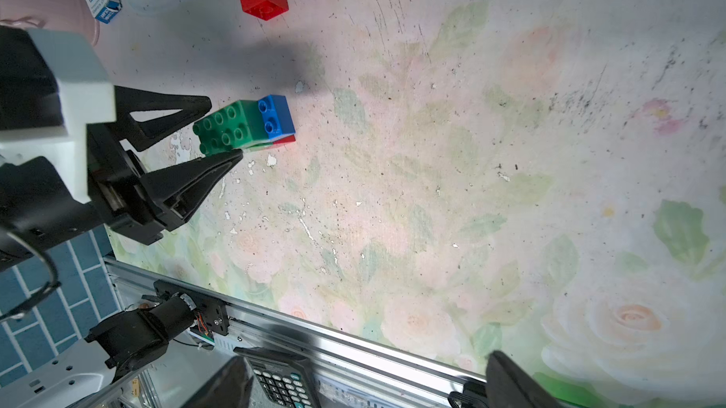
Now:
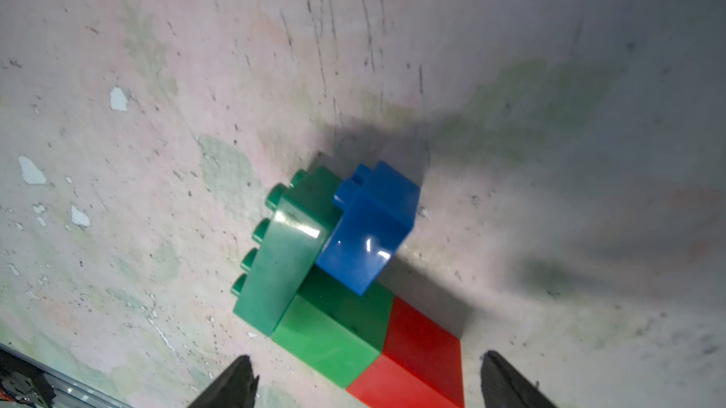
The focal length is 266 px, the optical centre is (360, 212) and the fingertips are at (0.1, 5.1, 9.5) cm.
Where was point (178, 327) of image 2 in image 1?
[316, 218]
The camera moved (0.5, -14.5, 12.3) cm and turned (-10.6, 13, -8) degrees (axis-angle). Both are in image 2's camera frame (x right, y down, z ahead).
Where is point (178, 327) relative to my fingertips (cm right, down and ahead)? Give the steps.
Same point in image 1: (316, 218)
Lens distortion: small
With the camera's turn undone = (316, 218) rotated by (10.6, -13, 8) degrees = (252, 156)
Parallax in y = 156 − 327 = -171 px
Pixels from centre = 156 − 212 = -56 px
Depth = (focal length × move down − pixels from centre × move ahead) / parallax = (266 × (-14.5) − (-56) × 12.3) / (-171) = (-3857 − (-688.8)) / (-171) = -3168.2 / (-171) = 18.5 cm
Right of the camera ≈ -12.7 cm
Down from the camera ≈ 7.5 cm
From the fingertips = (right, down, depth) − fingertips = (-12.7, 7.5, 18.5) − (0.1, 5.1, 9.5) = (-12.8, 2.4, 9.0) cm
Between the fingers? no
